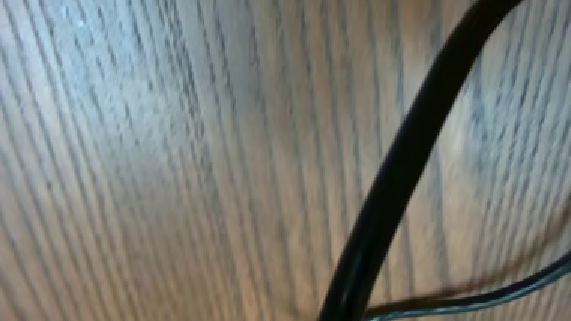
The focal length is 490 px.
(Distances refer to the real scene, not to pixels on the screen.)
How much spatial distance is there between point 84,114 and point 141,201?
3.4cm

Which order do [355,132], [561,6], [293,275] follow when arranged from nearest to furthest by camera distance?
[561,6]
[355,132]
[293,275]

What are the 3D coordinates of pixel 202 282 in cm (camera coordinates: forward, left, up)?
(18.1, 3.1, -4.6)

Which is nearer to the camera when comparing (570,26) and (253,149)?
(570,26)

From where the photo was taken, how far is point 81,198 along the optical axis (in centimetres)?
17.0

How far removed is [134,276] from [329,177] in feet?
0.293

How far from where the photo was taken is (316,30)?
127 millimetres

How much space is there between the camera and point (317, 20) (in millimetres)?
126

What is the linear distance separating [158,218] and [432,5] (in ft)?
0.359

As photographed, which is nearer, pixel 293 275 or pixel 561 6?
pixel 561 6

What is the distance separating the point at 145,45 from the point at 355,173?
0.070m

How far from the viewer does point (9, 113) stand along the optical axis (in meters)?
0.157

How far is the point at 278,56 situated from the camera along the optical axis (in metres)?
0.133

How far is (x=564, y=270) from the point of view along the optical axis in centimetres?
14.9

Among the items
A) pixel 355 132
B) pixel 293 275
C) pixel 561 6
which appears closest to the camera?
pixel 561 6

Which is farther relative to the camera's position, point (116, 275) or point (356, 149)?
point (116, 275)

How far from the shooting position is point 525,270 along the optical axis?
0.153 metres

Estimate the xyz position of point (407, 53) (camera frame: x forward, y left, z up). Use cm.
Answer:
(12.6, -3.1, 2.7)

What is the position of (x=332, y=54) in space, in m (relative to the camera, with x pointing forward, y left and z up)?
(0.130, -0.013, 0.028)

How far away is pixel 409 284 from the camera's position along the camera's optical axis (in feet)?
0.539

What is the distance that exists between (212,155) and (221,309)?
0.226ft

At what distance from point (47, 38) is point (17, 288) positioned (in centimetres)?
11.4

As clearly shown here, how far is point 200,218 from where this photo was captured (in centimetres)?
16.5
